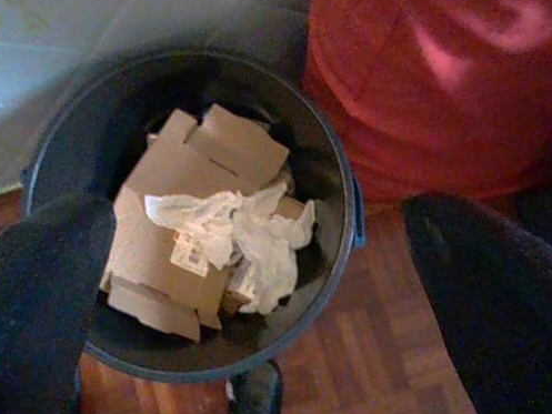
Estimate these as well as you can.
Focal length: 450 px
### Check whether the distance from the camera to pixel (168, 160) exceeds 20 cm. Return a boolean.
True

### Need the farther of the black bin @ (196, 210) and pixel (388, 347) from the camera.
pixel (388, 347)

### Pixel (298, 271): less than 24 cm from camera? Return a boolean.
False

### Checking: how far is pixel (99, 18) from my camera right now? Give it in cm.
32.4

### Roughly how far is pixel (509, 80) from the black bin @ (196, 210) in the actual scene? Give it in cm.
30.0

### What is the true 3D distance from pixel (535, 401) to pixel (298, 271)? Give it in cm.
40.9

